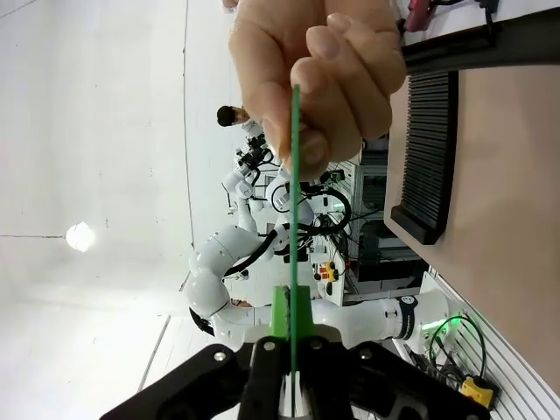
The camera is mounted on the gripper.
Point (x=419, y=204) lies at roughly 65 cm from the camera.
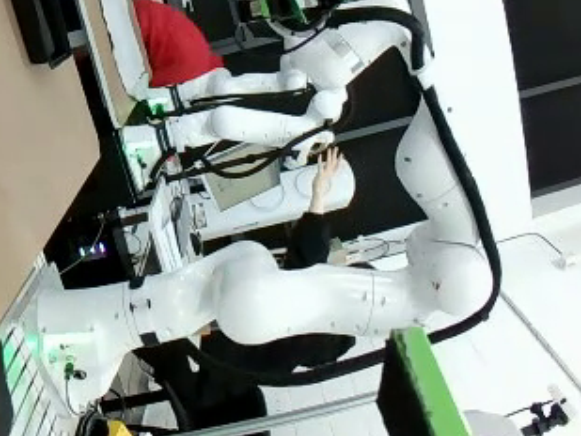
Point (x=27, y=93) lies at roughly 81 cm from the camera.
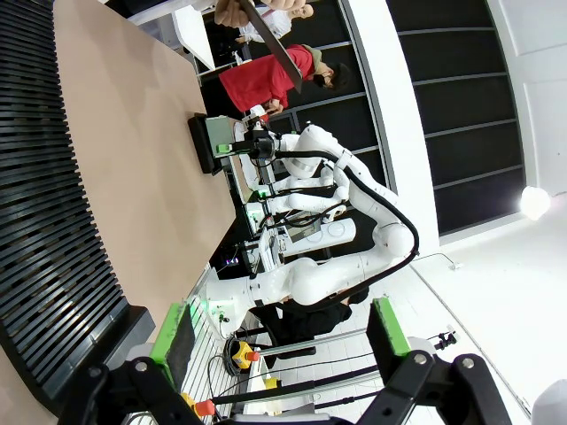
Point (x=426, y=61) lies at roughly 440 cm from the camera.
